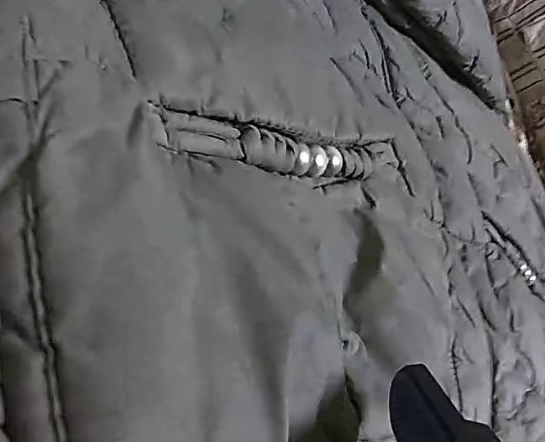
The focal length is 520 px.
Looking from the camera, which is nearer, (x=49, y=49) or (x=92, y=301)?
(x=92, y=301)

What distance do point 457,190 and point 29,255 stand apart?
26.3cm

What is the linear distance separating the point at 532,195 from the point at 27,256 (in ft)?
1.539

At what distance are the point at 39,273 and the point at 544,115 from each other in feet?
2.702

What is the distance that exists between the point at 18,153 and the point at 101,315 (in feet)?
0.113

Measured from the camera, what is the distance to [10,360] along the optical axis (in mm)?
73

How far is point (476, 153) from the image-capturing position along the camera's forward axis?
370 millimetres

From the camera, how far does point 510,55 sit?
0.775 metres

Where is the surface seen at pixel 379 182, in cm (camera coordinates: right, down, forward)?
(4.4, -1.6, 20.9)

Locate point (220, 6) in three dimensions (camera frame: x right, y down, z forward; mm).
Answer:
(-17, -77, 174)

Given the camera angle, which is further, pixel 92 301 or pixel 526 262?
pixel 526 262

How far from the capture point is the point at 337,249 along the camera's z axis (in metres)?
0.163

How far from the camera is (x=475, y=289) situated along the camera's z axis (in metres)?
0.251

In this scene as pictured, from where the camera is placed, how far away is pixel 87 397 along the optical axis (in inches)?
2.93

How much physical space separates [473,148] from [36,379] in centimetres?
35.9

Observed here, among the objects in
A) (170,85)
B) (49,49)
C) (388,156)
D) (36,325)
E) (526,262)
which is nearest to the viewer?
(36,325)

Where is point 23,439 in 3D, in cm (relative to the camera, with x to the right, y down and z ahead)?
(-3.8, 3.4, 6.9)

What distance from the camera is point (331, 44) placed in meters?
0.240

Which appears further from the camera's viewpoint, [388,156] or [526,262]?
[526,262]

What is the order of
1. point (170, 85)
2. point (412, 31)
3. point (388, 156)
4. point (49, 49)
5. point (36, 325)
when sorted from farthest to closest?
point (412, 31) > point (388, 156) > point (170, 85) > point (49, 49) > point (36, 325)

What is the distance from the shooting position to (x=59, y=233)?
0.273ft

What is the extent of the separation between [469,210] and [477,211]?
0.014m

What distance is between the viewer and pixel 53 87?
98 mm
